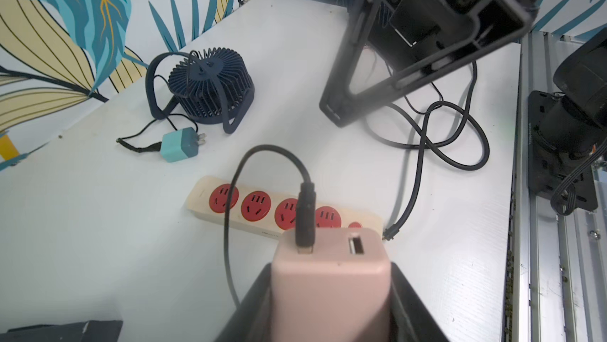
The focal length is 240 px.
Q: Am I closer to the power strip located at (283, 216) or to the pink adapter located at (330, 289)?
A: pink adapter
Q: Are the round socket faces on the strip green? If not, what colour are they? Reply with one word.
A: Red
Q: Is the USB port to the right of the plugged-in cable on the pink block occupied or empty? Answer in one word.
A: Empty
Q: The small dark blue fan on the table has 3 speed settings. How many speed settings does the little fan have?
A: The little fan has 3 speed settings.
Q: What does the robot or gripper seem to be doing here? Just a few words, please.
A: Handling a charger near a power strip
